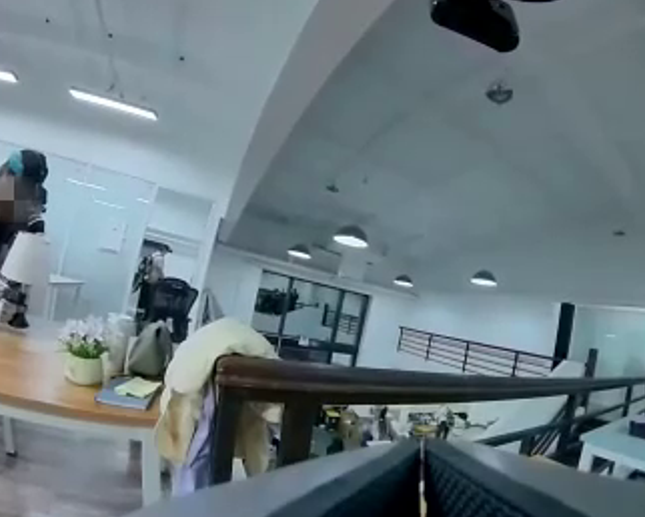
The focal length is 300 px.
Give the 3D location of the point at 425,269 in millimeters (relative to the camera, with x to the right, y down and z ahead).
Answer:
(2040, 204, 5769)

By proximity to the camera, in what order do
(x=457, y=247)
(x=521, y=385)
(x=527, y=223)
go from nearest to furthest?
1. (x=521, y=385)
2. (x=527, y=223)
3. (x=457, y=247)

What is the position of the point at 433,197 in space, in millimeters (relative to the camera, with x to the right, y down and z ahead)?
(1695, -995, 4467)

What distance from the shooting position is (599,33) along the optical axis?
128.3 centimetres

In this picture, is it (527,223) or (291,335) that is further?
(291,335)

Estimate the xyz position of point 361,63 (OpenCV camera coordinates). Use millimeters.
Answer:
(271, -1817, 2582)

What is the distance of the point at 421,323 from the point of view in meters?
5.77

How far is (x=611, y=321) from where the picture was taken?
3.60 meters

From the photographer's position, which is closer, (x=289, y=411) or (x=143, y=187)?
(x=289, y=411)

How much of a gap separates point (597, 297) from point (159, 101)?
7249 millimetres

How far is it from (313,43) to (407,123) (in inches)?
92.39

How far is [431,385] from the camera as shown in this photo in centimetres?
66.3

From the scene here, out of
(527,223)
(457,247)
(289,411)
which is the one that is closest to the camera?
(289,411)

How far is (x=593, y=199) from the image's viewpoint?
2.95m

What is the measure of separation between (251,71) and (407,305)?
487.6 centimetres

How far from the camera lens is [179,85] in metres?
3.80

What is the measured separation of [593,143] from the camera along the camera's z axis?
7.194ft

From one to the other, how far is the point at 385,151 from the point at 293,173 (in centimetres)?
179.3

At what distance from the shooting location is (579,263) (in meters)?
3.94

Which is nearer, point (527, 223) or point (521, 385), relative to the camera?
point (521, 385)

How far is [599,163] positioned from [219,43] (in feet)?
14.30

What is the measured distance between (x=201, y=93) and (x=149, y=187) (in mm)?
1473

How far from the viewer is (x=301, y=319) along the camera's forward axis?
596.6cm
